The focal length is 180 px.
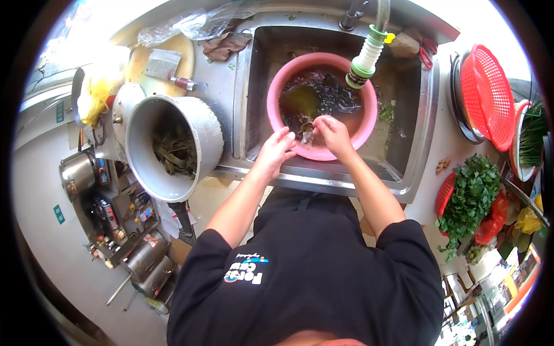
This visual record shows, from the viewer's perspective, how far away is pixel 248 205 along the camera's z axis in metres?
0.383

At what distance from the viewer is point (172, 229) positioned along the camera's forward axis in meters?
1.845

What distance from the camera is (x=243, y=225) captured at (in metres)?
0.384

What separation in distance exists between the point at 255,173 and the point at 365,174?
244mm

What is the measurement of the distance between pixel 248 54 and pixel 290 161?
0.363m

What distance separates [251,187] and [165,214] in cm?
198.9

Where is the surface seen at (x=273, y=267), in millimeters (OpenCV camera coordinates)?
(-13, 130, 235)

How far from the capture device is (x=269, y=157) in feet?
1.294

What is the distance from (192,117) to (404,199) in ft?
2.119

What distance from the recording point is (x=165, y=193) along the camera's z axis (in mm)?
425

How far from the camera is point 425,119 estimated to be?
1.254 ft

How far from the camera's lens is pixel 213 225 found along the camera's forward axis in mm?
354

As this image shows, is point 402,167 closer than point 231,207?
No

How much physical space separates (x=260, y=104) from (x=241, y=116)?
16.4cm

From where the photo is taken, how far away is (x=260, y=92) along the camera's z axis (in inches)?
22.41

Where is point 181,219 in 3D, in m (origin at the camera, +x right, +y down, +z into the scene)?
(-0.300, 0.124, 0.461)

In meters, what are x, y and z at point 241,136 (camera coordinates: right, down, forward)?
(-0.118, -0.119, 0.494)

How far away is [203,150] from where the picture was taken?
0.370 meters

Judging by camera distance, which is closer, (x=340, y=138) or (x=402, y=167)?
(x=340, y=138)

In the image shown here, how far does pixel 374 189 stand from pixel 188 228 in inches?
20.48
